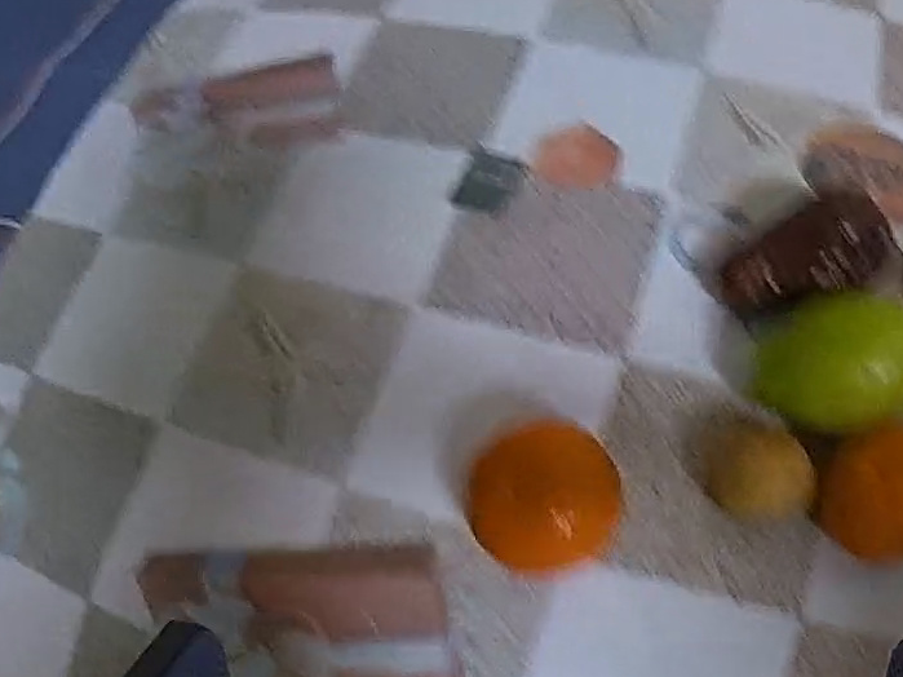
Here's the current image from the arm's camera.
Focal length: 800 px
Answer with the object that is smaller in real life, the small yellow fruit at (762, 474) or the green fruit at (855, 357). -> small yellow fruit
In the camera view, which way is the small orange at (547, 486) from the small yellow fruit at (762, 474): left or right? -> left
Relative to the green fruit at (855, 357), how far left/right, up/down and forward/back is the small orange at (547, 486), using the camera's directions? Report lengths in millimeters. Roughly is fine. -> 81 to the left, then 31 down, then 10 back
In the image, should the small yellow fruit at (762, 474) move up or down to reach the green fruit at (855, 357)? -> up
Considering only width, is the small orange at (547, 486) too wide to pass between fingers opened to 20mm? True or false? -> true
